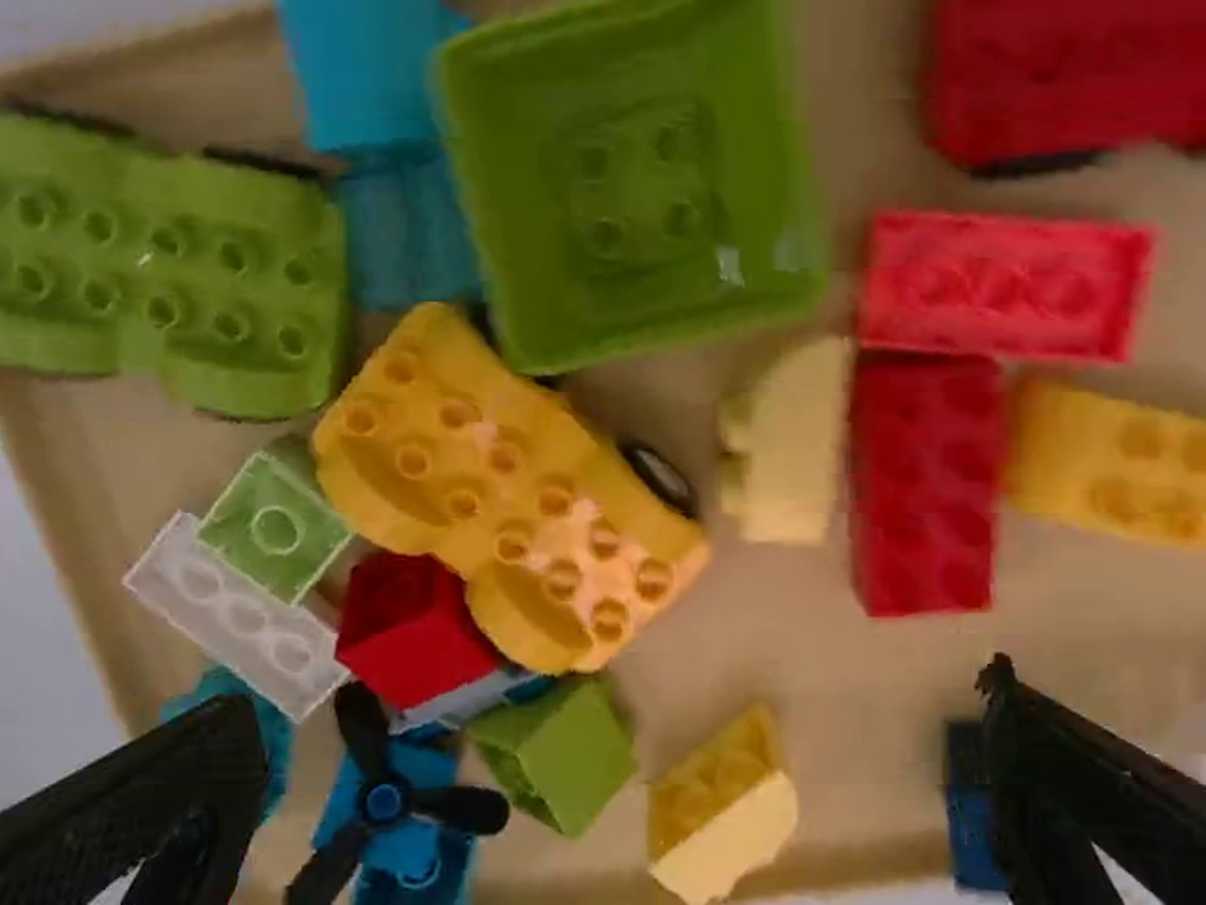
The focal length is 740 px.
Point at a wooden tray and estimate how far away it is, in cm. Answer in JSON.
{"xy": [1099, 617], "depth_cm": 20.8}
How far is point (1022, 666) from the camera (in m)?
0.214
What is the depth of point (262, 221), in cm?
16.6
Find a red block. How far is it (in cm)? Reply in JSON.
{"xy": [961, 283], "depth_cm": 17.0}
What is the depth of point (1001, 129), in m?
0.153
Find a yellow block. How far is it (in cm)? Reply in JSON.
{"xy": [449, 460], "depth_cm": 18.0}
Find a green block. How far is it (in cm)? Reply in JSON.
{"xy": [558, 749], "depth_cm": 19.8}
